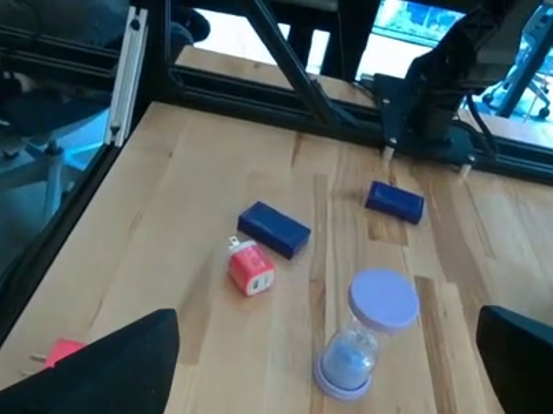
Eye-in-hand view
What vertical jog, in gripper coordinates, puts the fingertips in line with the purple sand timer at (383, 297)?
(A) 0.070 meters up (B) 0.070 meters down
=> (B)
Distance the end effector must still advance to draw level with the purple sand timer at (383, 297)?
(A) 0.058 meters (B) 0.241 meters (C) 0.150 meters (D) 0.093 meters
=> (C)
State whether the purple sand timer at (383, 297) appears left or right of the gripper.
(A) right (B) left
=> (A)
